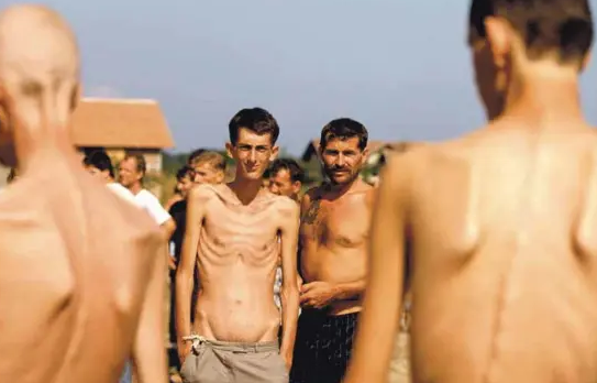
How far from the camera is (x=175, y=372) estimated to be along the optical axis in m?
11.9

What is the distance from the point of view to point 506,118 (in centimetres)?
279

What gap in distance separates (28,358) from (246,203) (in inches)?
152

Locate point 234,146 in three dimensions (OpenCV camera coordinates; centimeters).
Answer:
(-36, -25, 646)

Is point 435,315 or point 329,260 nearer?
point 435,315

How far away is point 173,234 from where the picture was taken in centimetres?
1068

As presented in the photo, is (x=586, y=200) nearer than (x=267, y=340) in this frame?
Yes

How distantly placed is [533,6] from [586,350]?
84cm

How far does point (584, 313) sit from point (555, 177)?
0.33 m

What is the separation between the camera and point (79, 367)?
105 inches

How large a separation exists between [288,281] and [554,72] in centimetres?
382

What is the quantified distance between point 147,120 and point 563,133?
171 ft

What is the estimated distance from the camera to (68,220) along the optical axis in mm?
2639

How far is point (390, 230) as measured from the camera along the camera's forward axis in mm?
2740

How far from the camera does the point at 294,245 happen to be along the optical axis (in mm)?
6428

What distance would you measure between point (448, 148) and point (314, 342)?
4428mm

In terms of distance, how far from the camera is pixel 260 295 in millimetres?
6298

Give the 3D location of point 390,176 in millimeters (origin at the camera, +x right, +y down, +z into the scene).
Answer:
(223, -36, 2737)

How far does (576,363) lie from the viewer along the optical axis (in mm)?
2711

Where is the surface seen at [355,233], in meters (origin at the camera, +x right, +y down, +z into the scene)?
(0.36, 0.26, 7.07)

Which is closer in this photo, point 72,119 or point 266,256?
point 72,119
